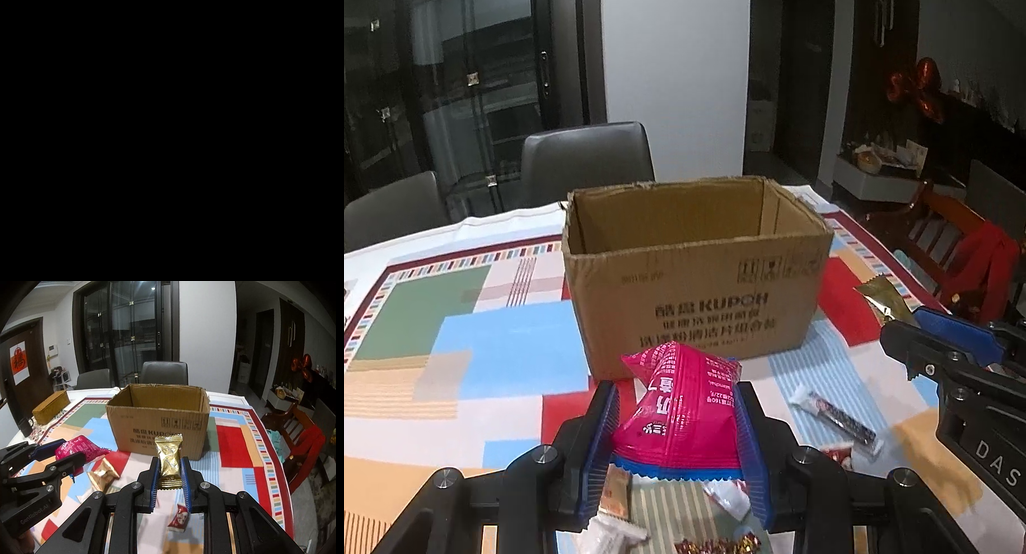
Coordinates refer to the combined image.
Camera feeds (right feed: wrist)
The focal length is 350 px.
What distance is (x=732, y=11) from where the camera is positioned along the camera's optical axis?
1.087m

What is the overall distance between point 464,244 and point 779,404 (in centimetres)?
61.8

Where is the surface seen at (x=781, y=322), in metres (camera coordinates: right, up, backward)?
(0.096, -0.044, -0.332)

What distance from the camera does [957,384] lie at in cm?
9.0

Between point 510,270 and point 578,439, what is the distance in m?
0.493

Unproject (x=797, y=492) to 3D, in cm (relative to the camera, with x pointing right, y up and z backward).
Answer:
(2.6, -4.7, -6.3)

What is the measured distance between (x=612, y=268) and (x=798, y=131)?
3273 millimetres

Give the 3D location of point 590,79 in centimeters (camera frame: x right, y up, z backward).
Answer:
(-37.0, 79.1, -117.7)

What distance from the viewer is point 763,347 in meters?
0.351

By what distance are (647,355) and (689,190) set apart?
28.8 centimetres

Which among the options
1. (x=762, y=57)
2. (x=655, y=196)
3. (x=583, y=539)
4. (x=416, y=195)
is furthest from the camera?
(x=762, y=57)

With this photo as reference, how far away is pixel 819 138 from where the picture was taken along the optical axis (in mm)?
2633

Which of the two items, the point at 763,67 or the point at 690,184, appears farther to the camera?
the point at 763,67

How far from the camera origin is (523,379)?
0.331 metres

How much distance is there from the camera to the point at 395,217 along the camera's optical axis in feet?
2.177

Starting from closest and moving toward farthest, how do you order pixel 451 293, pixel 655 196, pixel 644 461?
pixel 644 461
pixel 655 196
pixel 451 293

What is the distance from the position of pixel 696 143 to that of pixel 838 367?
4.154 feet

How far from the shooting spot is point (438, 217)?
71.0cm

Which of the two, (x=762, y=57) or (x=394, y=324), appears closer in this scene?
(x=394, y=324)

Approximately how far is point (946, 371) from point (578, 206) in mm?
358

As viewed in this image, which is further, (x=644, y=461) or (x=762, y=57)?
(x=762, y=57)

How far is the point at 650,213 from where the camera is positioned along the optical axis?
1.278 ft

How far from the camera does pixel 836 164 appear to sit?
7.768 ft
